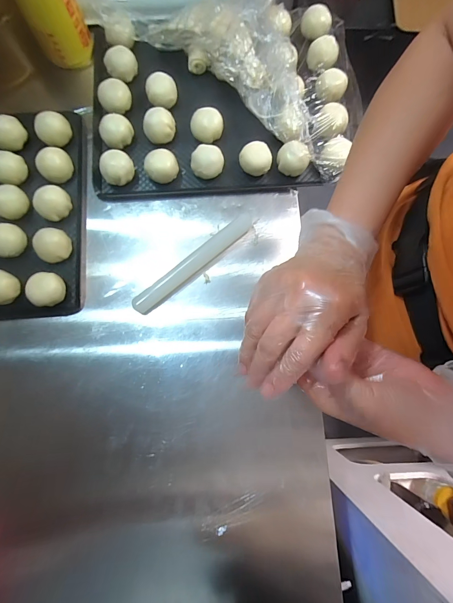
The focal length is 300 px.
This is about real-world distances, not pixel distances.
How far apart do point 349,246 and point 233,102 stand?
0.416 m

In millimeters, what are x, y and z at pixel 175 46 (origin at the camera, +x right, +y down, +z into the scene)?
(-90, -450, 537)

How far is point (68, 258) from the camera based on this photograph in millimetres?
475

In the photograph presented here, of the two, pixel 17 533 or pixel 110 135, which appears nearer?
pixel 110 135

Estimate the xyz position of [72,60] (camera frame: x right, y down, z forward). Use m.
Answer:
(-0.277, -0.435, 0.548)

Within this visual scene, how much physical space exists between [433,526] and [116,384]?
1.087m

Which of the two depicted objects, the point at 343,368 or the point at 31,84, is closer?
the point at 343,368

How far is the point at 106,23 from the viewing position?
0.529m

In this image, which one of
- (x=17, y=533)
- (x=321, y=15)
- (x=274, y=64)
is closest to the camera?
(x=274, y=64)

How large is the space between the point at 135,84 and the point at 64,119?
0.161 metres

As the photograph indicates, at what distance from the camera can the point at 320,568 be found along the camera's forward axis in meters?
0.671

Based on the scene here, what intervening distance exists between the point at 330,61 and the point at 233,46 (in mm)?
170

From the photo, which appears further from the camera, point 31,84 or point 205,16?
point 31,84

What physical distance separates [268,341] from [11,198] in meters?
0.479

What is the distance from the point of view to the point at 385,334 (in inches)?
11.93

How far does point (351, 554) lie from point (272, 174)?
0.812m

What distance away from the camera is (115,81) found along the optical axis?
1.656ft

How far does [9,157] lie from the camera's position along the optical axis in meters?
0.480

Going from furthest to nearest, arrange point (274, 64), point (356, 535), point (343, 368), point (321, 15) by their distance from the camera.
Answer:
point (356, 535) > point (321, 15) > point (274, 64) > point (343, 368)

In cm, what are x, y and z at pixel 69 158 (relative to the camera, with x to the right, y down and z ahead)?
(-25.7, -23.4, 49.6)

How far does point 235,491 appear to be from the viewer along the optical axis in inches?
35.12

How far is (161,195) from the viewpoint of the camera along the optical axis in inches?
19.28

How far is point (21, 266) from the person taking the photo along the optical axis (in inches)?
18.31
